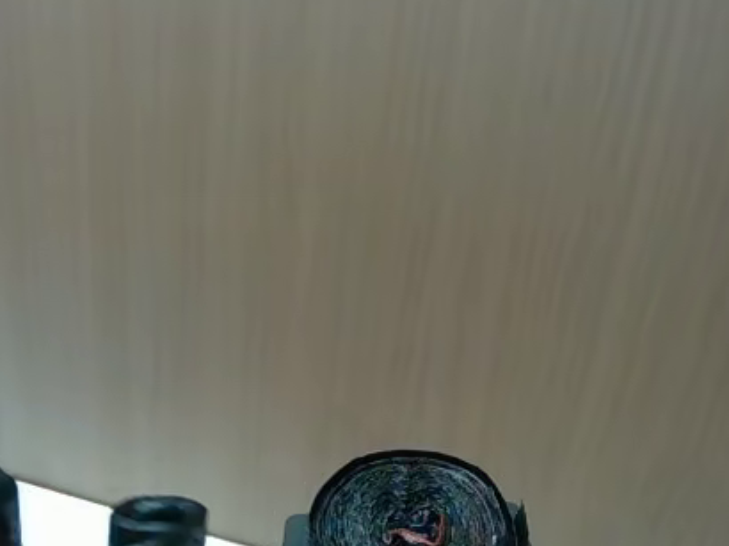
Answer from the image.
Q1. Depth of the surface at (612, 72) from the viewer (m)? Leave out the unit.
A1. 0.40

Q2. Can you tell me which is farther away, the surface at (8, 436) or the surface at (274, 306)?
A2. surface at (8, 436)

Q3. camera distance: the surface at (600, 11) less than the surface at (168, 274)? (Y/N)
A3. Y

Q4. Tell me the distance from the viewpoint to the surface at (212, 258). Answer in m. Leave out the unit.
A4. 0.51

